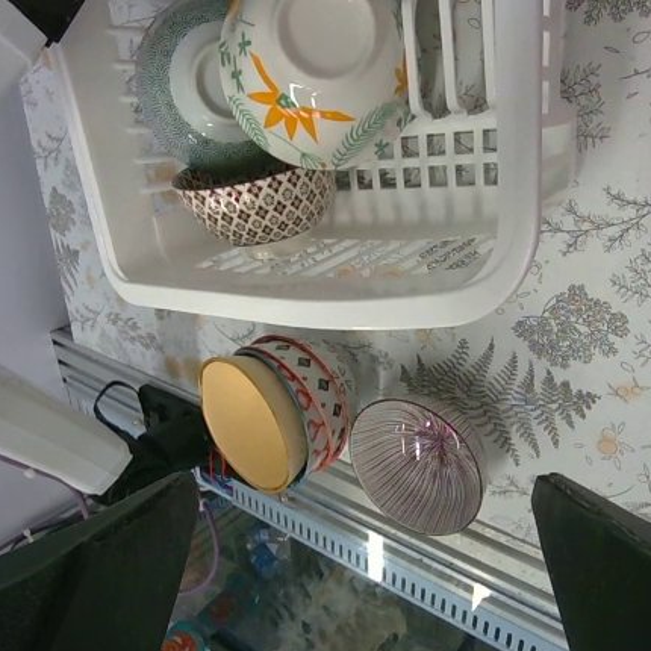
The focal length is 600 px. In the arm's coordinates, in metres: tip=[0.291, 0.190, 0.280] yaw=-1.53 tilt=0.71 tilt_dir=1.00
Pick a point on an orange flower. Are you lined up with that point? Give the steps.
Orange flower: at (285, 109)
Spot straight below the gripper: (635, 222)
Offset right in the image ≈ -0.169 m
Offset up in the image ≈ 0.061 m
Image right, in the arm's axes = (cos(yaw), sin(yaw)) = (cos(-1.53), sin(-1.53)) = (0.041, -0.999)
Image up, in the arm's axes = (-sin(yaw), cos(yaw)) = (0.999, 0.041)
Move = offset right * image right + offset up * image up = -0.169 * (0.041, -0.999) + 0.061 * (0.999, 0.041) = (0.054, 0.171) m
Goal = tip + move = (0.291, 0.190) + (0.054, 0.171) = (0.345, 0.361) m
Length of the move = sqrt(0.054^2 + 0.171^2) = 0.179 m
Lined up (within 0.02 m)? 0.179 >= 0.02, so no
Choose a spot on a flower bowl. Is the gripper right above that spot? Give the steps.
Flower bowl: at (311, 68)
Spot straight below the gripper: (635, 222)
Offset right in the image ≈ -0.152 m
Offset up in the image ≈ 0.081 m
Image right, in the arm's axes = (cos(yaw), sin(yaw)) = (cos(-1.53), sin(-1.53)) = (0.041, -0.999)
Image up, in the arm's axes = (-sin(yaw), cos(yaw)) = (0.999, 0.041)
Move = offset right * image right + offset up * image up = -0.152 * (0.041, -0.999) + 0.081 * (0.999, 0.041) = (0.075, 0.155) m
Goal = tip + move = (0.291, 0.190) + (0.075, 0.155) = (0.366, 0.345) m
Length of the move = sqrt(0.075^2 + 0.155^2) = 0.172 m
Lined up (within 0.02 m)? 0.172 >= 0.02, so no
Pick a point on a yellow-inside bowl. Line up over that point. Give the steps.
Yellow-inside bowl: at (250, 412)
Spot straight below the gripper: (635, 222)
Offset right in the image ≈ -0.218 m
Offset up in the image ≈ -0.149 m
Image right, in the arm's axes = (cos(yaw), sin(yaw)) = (cos(-1.53), sin(-1.53)) = (0.041, -0.999)
Image up, in the arm's axes = (-sin(yaw), cos(yaw)) = (0.999, 0.041)
Move = offset right * image right + offset up * image up = -0.218 * (0.041, -0.999) + (-0.149) * (0.999, 0.041) = (-0.158, 0.212) m
Goal = tip + move = (0.291, 0.190) + (-0.158, 0.212) = (0.133, 0.402) m
Length of the move = sqrt((-0.158)^2 + 0.212^2) = 0.264 m
Lined up already (within 0.02 m)? 0.264 >= 0.02, so no
